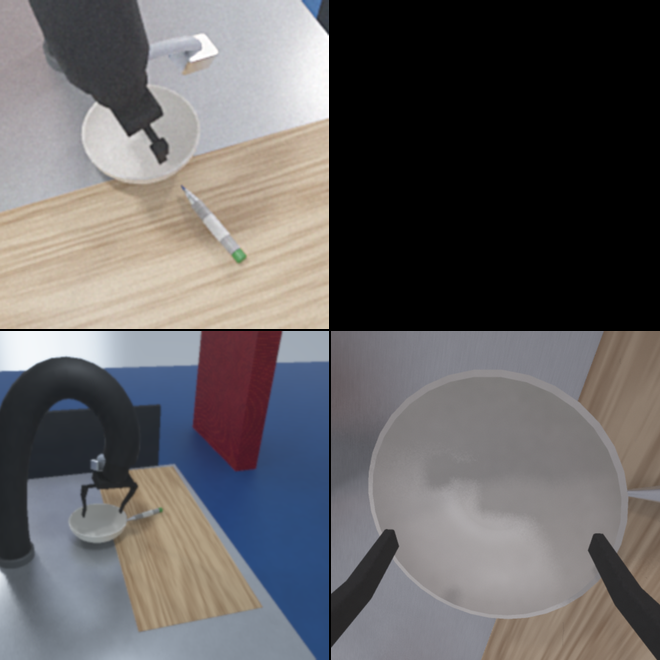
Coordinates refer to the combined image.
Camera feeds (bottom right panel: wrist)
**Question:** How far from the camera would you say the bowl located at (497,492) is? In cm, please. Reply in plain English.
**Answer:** Along the camera's viewing axis, the bowl located at (497,492) is 16.0 cm out.

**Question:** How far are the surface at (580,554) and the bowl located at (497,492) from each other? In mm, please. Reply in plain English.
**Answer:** Between the surface at (580,554) and the bowl located at (497,492), the distance is 69 mm.

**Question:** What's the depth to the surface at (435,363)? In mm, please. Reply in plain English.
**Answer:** Relative to the camera, the surface at (435,363) sits at a depth of 146 mm.

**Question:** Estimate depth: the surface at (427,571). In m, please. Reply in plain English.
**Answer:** The surface at (427,571) lies at roughly 0.157 m from the camera.

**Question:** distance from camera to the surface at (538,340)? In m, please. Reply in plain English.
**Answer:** The distance from the camera to the surface at (538,340) is 0.132 m.

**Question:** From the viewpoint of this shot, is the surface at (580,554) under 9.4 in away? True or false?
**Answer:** true

